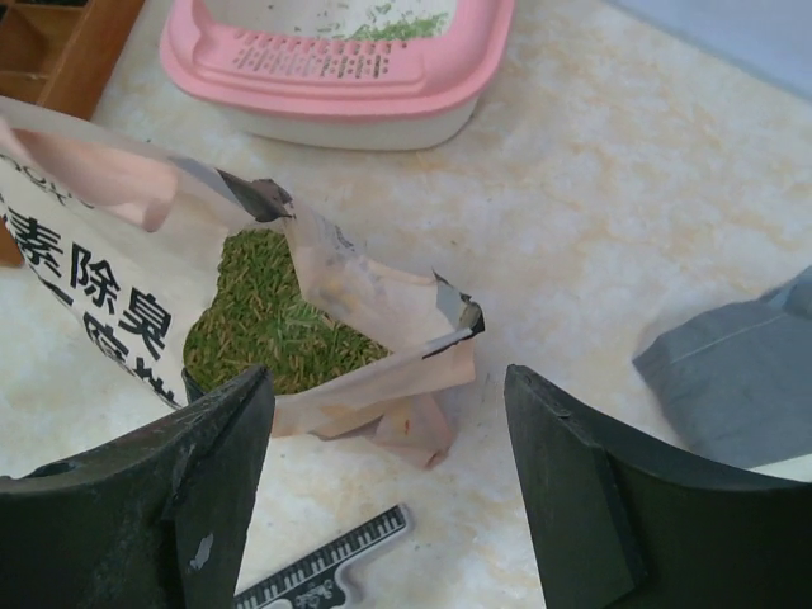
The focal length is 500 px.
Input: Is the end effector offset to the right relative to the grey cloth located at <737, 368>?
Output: No
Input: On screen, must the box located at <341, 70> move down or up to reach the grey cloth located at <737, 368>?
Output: down
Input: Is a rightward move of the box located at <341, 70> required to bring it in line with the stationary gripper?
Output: Yes
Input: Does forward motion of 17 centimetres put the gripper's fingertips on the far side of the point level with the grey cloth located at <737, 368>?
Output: Yes
